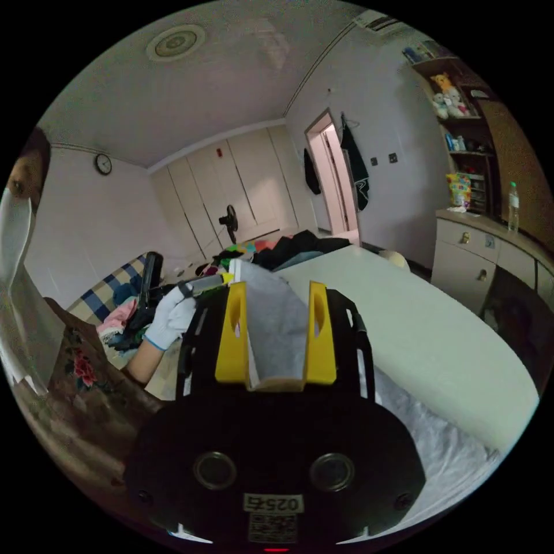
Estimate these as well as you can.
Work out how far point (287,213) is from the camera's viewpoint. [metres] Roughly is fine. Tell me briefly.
About 3.3 meters.
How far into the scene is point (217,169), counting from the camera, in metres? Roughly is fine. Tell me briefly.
2.7 meters, roughly.
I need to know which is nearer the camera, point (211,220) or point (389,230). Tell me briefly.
Should be point (389,230).
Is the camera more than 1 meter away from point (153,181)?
yes
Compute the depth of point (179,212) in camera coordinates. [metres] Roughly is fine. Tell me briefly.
That's 2.9 meters.
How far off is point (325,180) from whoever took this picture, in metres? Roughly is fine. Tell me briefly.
2.5 meters.
